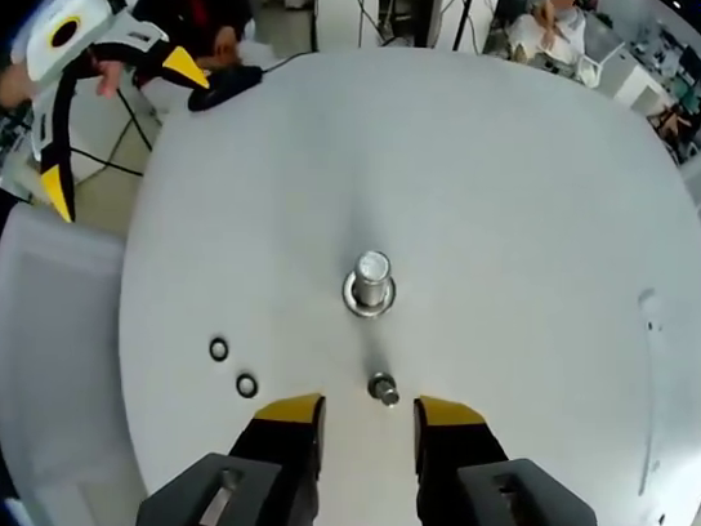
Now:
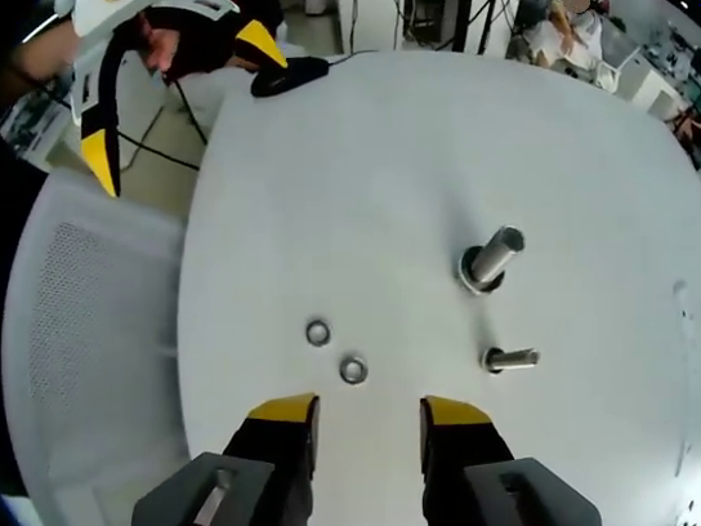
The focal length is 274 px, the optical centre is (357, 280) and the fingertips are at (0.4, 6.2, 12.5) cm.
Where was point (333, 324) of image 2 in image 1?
[230, 341]
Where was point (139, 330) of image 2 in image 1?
[90, 341]
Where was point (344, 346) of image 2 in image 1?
[239, 362]
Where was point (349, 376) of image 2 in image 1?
[243, 390]
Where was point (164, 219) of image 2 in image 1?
[109, 242]
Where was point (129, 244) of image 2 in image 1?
[80, 267]
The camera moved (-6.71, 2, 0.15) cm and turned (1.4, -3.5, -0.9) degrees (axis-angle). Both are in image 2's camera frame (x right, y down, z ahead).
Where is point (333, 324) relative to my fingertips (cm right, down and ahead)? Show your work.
Same point in image 1: (230, 341)
Lens distortion: too large to triangulate
Depth by eye ~ 19.4 cm
Right of the camera = (x - centre x) * depth / focal length = (333 - 357) * 19.4 / 274 = -1.7 cm
Down from the camera = (y - centre y) * depth / focal length = (324 - 280) * 19.4 / 274 = 3.1 cm
From the fingertips = (right, down, depth) - fingertips = (-1.7, 3.1, 19.4) - (0.4, 6.2, 12.5) = (-2.1, -3.1, 6.9) cm
If I closed now, would that point be between the fingertips? no
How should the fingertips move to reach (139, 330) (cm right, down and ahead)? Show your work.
Same point in image 1: (90, 341)
Lens distortion: too large to triangulate
Depth by eye ~ 19.3 cm
Right of the camera ~ -20.3 cm
Down from the camera ~ 4.7 cm
From the fingertips = (right, down, depth) - fingertips = (-20.3, 4.7, 19.3) - (0.4, 6.2, 12.5) = (-20.7, -1.5, 6.8) cm
If I closed now, would that point be between the fingertips? no
